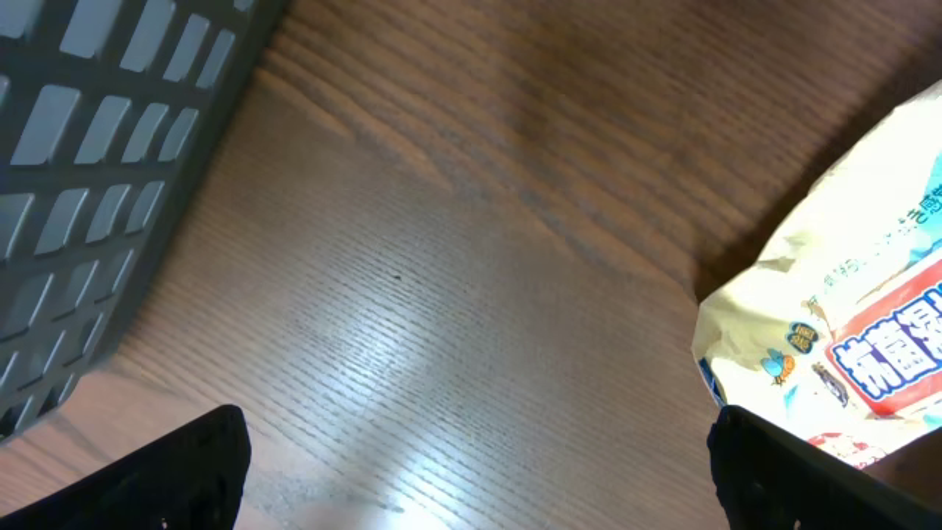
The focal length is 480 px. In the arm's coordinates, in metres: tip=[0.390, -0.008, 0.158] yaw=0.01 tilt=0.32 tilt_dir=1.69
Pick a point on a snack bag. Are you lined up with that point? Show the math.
Snack bag: at (819, 331)
Spot straight below the gripper: (483, 286)
Gap right in the image ≈ 0.156 m
Gap up in the image ≈ -0.011 m
Image right, in the arm's axes = (cos(yaw), sin(yaw)) = (cos(0.01), sin(0.01)) = (1.000, 0.010)
Image up, in the arm's axes = (-sin(yaw), cos(yaw)) = (-0.010, 1.000)
Move = gap right · image right + gap up · image up = 0.156 · (1.000, 0.010) + (-0.011) · (-0.010, 1.000) = (0.156, -0.009) m
New position = tip + move = (0.390, -0.008) + (0.156, -0.009) = (0.546, -0.017) m
Distance to move = √(0.156² + (-0.009)²) = 0.156 m
Lined up (within 0.02 m)? 0.156 ≥ 0.02, so no
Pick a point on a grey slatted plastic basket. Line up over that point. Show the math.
Grey slatted plastic basket: at (125, 71)
Spot straight below the gripper: (483, 286)
Gap right in the image ≈ -0.116 m
Gap up in the image ≈ 0.087 m
Image right, in the arm's axes = (cos(yaw), sin(yaw)) = (cos(0.01), sin(0.01)) = (1.000, 0.010)
Image up, in the arm's axes = (-sin(yaw), cos(yaw)) = (-0.010, 1.000)
Move = gap right · image right + gap up · image up = -0.116 · (1.000, 0.010) + 0.087 · (-0.010, 1.000) = (-0.117, 0.086) m
New position = tip + move = (0.390, -0.008) + (-0.117, 0.086) = (0.273, 0.078) m
Distance to move = √((-0.117)² + 0.086²) = 0.145 m
Already lined up (within 0.02 m)? 0.145 ≥ 0.02, so no
